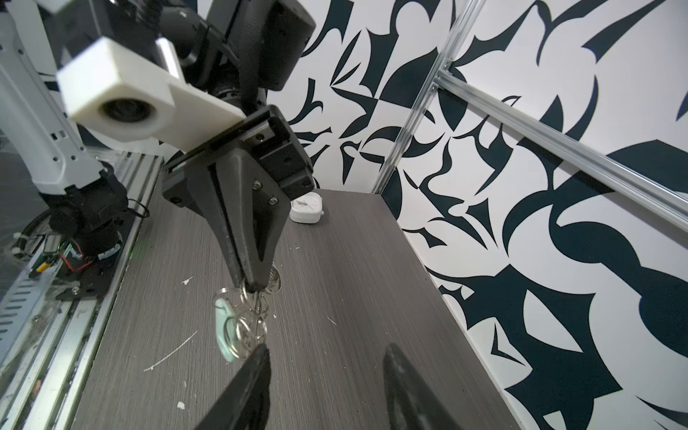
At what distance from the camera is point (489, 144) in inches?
23.16

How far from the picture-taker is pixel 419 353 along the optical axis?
0.509 meters

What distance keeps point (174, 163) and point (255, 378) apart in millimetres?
160

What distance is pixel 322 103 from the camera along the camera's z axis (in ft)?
2.337

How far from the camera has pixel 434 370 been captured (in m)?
0.492

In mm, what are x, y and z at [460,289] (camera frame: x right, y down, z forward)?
(349, 179, 635)

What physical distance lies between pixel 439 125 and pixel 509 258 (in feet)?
1.308

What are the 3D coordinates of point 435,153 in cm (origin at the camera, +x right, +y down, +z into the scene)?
(32.7, -18.3, 74.0)

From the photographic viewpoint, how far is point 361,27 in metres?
0.612

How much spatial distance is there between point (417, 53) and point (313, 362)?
0.780 metres

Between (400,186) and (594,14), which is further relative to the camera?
(400,186)

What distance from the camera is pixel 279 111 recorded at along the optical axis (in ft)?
0.560

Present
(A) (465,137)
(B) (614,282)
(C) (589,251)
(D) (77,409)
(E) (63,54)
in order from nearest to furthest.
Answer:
(E) (63,54)
(D) (77,409)
(B) (614,282)
(C) (589,251)
(A) (465,137)

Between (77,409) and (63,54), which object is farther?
(77,409)

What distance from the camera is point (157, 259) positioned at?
1.550 ft

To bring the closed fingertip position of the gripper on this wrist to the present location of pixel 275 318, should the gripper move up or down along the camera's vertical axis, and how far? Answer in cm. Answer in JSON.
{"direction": "down", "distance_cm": 13.0}

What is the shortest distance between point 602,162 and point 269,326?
62.0 centimetres

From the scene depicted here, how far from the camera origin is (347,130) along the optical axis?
2.593ft

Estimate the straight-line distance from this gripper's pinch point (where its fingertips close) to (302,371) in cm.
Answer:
37.7

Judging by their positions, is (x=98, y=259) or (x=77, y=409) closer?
(x=77, y=409)

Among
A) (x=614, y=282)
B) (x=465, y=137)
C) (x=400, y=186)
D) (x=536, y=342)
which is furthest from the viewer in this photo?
(x=400, y=186)

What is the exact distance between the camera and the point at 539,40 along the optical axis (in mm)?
500

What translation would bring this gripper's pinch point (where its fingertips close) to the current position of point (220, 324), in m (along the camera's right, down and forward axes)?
(-0.060, 0.006, 0.042)

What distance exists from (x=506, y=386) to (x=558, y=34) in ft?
2.232

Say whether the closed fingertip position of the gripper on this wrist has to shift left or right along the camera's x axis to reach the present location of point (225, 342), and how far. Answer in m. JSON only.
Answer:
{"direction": "left", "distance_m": 0.056}

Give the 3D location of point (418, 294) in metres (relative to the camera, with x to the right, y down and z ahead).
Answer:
(0.232, 0.188, 0.626)

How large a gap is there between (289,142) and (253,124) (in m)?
0.027
